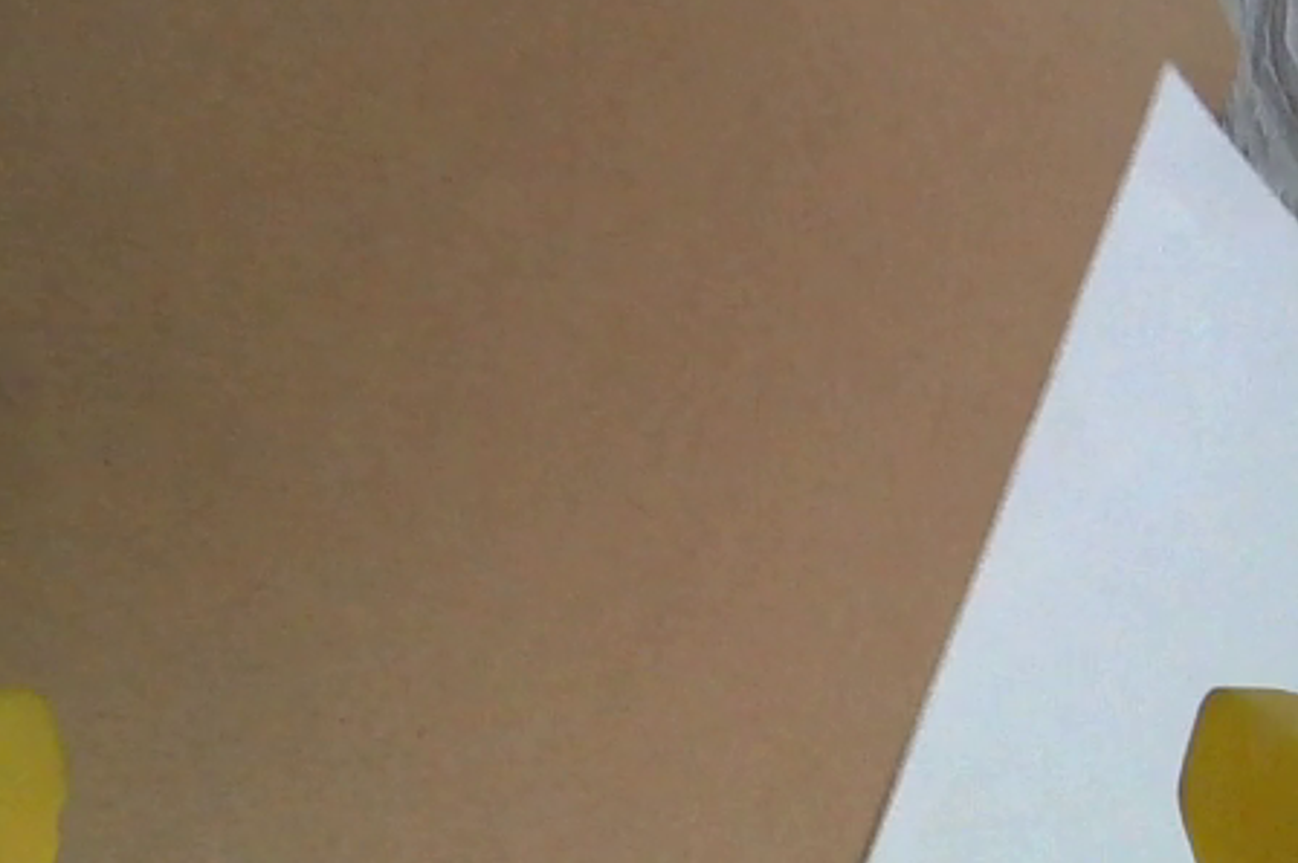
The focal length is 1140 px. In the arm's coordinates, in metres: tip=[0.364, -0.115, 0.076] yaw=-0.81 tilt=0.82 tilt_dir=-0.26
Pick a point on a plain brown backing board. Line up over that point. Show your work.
Plain brown backing board: at (389, 178)
Going straight down, the gripper lands at: (303, 603)
Offset right in the picture ≈ 0.011 m
Offset up in the picture ≈ 0.051 m
Picture right, in the arm's axes = (cos(yaw), sin(yaw)) = (cos(-0.81), sin(-0.81)) = (0.689, -0.724)
Picture up, in the arm's axes = (-sin(yaw), cos(yaw)) = (0.724, 0.689)
Move = offset right * picture right + offset up * picture up = 0.011 * (0.689, -0.724) + 0.051 * (0.724, 0.689) = (0.045, 0.027) m
New position = tip + move = (0.364, -0.115) + (0.045, 0.027) = (0.409, -0.088) m
Distance to move = sqrt(0.045^2 + 0.027^2) = 0.052 m
Already lined up (within 0.02 m)? 0.052 >= 0.02, so no
